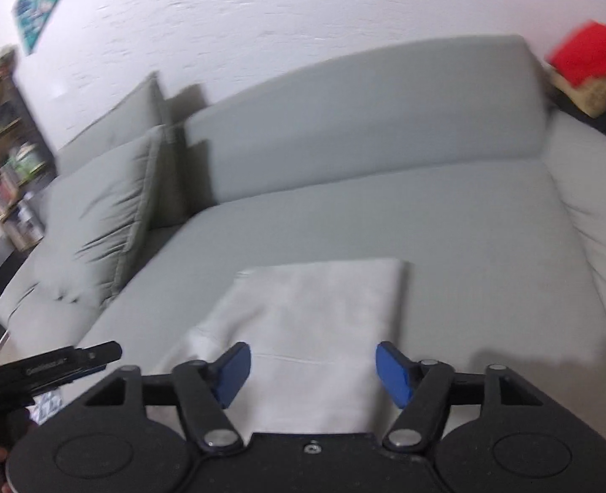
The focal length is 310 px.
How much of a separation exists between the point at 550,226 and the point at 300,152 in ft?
1.693

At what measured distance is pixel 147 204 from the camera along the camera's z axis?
720mm

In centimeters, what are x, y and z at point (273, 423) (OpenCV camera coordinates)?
(-2.6, 14.6, 22.9)

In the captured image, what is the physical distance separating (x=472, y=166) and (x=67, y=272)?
0.971 meters

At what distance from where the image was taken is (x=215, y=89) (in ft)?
2.696

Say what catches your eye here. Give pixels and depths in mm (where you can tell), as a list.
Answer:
- white folded cloth (308, 320): 328 mm
- grey sofa seat (456, 235): 362 mm
- bookshelf (4, 168)

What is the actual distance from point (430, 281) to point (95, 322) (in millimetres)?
624

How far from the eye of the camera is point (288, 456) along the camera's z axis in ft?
0.158

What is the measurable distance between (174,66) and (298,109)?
50.6cm

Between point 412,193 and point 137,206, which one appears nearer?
point 412,193

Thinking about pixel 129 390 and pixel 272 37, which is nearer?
pixel 129 390

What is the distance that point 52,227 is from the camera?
0.880m

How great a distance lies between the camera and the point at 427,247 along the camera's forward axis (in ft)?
1.191

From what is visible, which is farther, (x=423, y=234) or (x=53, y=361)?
(x=423, y=234)

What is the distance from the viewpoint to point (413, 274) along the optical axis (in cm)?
33.2

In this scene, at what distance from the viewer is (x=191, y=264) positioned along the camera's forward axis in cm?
56.1

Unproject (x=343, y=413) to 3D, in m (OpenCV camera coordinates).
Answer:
(0.031, 0.129, 0.216)

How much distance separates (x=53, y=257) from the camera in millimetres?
759
